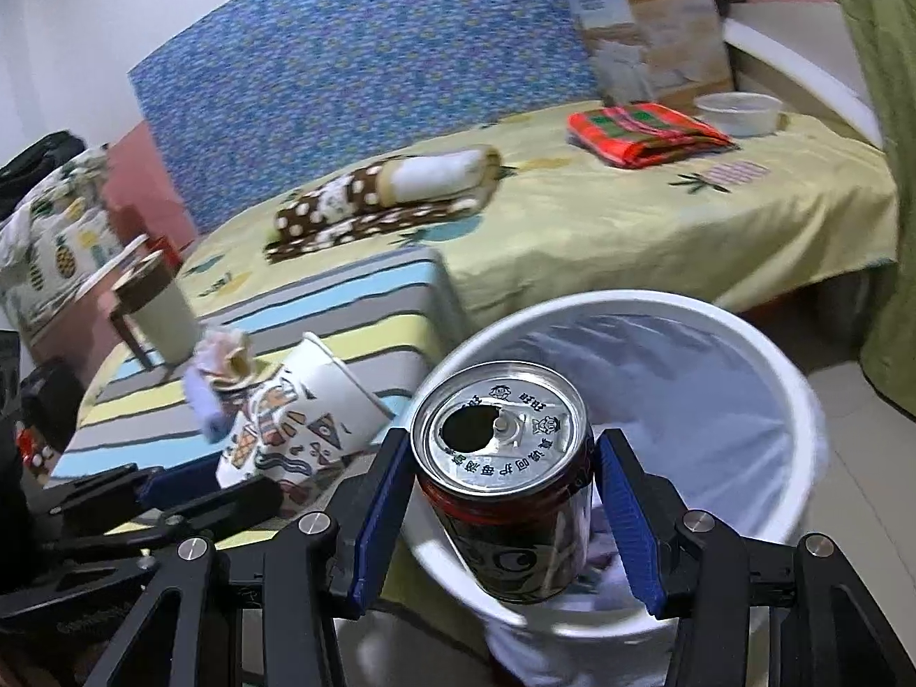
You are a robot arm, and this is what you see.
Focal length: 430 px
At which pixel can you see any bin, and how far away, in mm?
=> x=777, y=359, 220mm
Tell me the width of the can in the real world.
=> Approximately 45mm.
